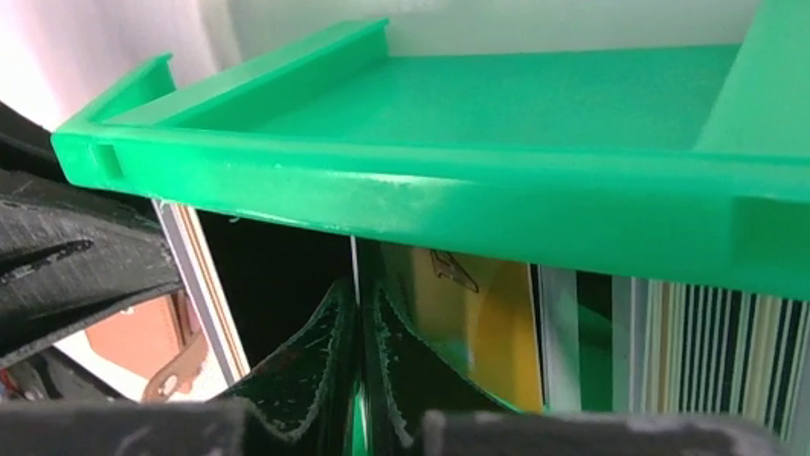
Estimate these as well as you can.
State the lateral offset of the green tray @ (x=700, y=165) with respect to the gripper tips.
Right by 3.0 centimetres
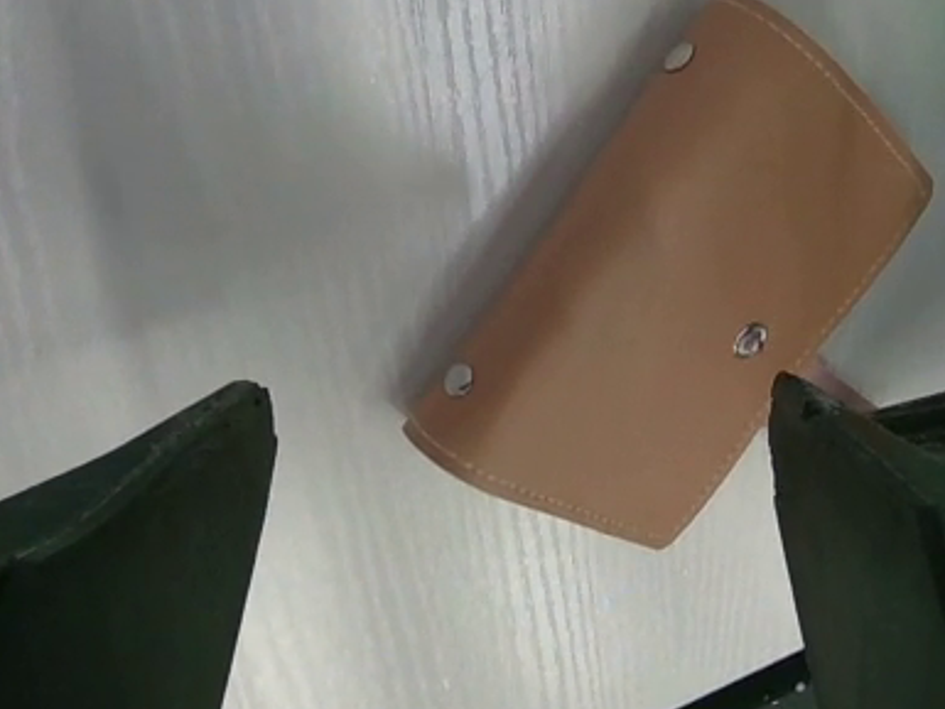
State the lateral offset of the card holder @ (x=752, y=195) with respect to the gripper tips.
Right by 4.5 centimetres
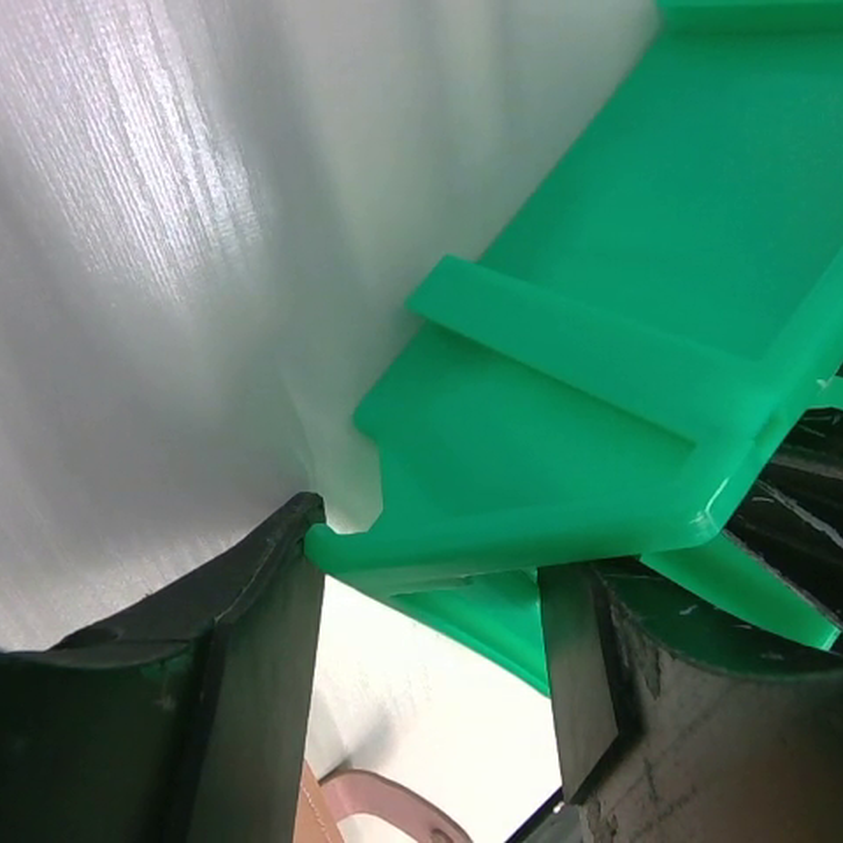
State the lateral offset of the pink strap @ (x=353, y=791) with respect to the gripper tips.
Left by 2.2 centimetres
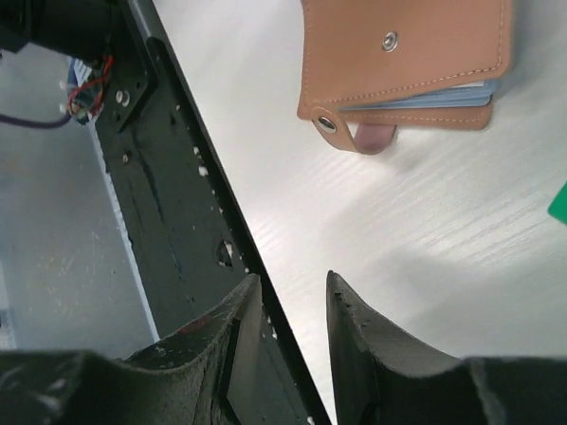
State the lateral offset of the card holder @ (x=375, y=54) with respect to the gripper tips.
Right by 3.8 centimetres
